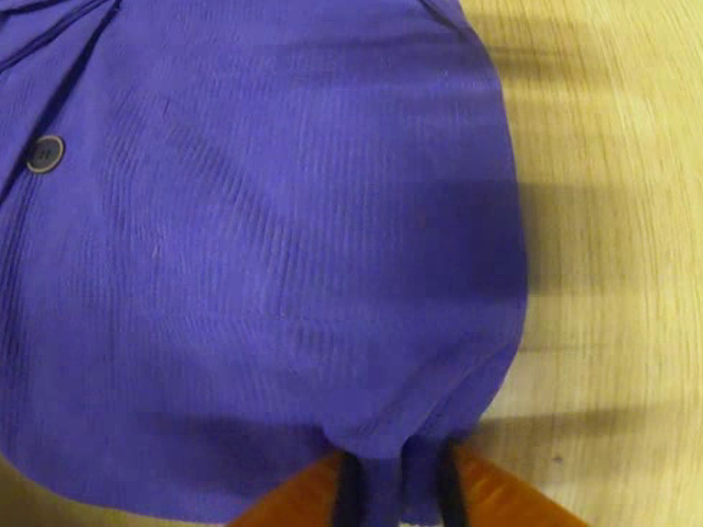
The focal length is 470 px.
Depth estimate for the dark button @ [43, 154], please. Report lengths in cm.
Roughly 16.6 centimeters from the viewpoint.

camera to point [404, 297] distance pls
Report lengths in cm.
Roughly 13.9 centimeters from the viewpoint.

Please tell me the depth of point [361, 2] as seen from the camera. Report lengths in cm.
Point [361, 2] sits about 16.9 centimeters away.

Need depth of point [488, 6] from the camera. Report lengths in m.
Roughly 0.179 meters from the viewpoint.

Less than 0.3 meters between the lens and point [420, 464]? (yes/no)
Yes.

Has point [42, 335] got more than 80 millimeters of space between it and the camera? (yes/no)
Yes.

